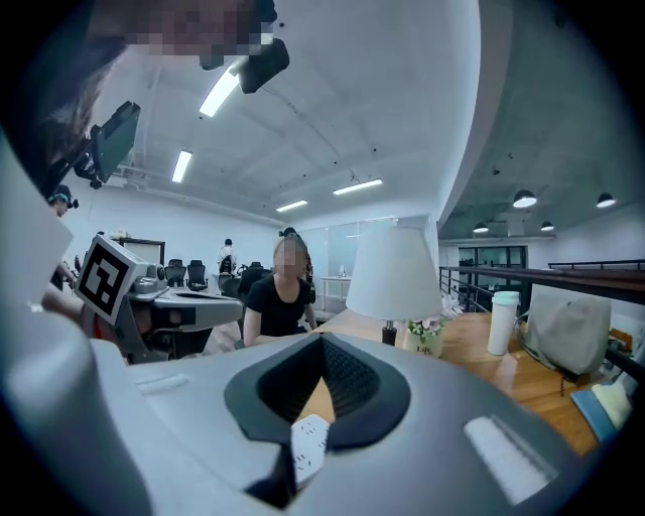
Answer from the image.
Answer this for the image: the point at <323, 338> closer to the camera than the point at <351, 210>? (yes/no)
Yes.
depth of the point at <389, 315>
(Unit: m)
Approximately 0.23 meters.
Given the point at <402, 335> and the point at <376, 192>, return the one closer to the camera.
The point at <402, 335>.
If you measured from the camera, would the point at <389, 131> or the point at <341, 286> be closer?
The point at <389, 131>.
